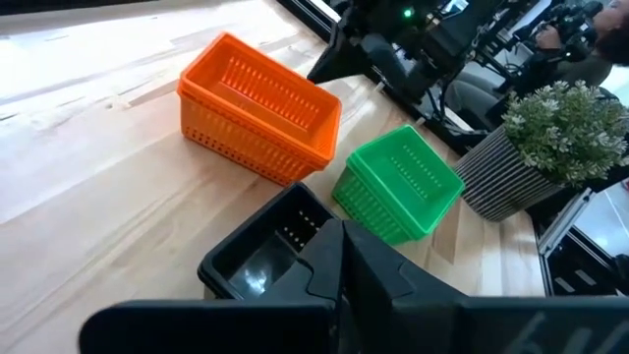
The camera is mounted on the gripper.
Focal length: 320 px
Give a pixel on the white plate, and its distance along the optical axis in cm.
Not in the image
